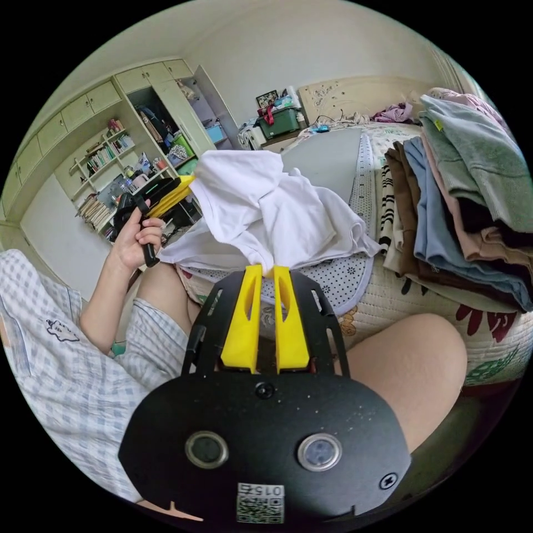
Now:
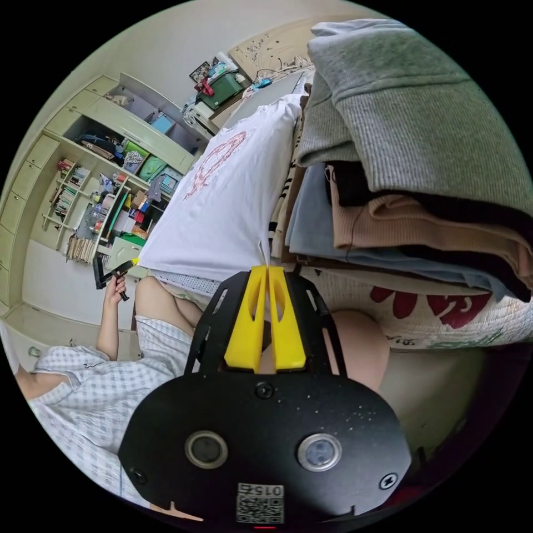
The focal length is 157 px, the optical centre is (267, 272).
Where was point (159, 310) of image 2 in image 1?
[168, 301]
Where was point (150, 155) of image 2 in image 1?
[194, 157]
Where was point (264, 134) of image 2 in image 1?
[343, 164]
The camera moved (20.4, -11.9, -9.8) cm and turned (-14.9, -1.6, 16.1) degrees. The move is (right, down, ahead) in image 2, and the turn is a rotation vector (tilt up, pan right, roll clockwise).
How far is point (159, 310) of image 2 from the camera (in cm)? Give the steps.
In image 1: (168, 301)
Lens distortion: too large to triangulate
Estimated depth ~ 68.4 cm
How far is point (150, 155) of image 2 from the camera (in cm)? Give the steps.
In image 1: (194, 157)
Lens distortion: too large to triangulate
Estimated depth ~ 200.0 cm
